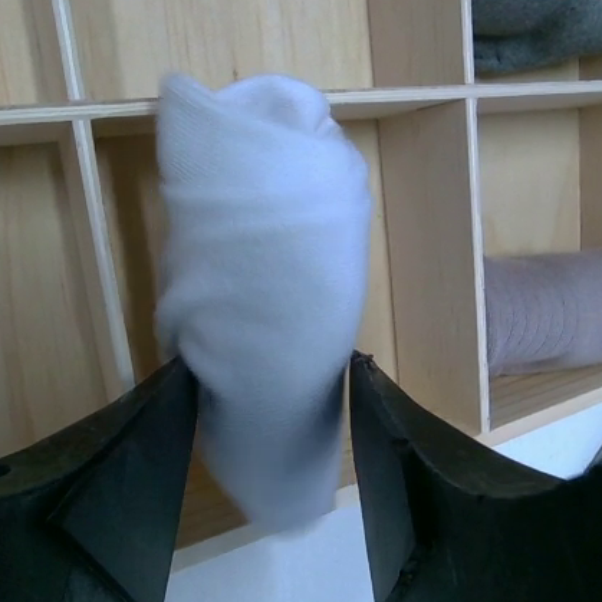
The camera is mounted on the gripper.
how far sideways is the grey-brown roll at (563, 311) from the tool tip
Options: left 10.0 centimeters | right 10.0 centimeters
Answer: right 10.0 centimeters
Estimate how far from the lens the white sock at (265, 177) is.
Options: 6.1 centimeters | 11.0 centimeters | 19.7 centimeters
Answer: 11.0 centimeters
Is the gripper lined up with the white sock at (265, 177) to within 4 centimeters?
Options: Yes | No
Answer: No
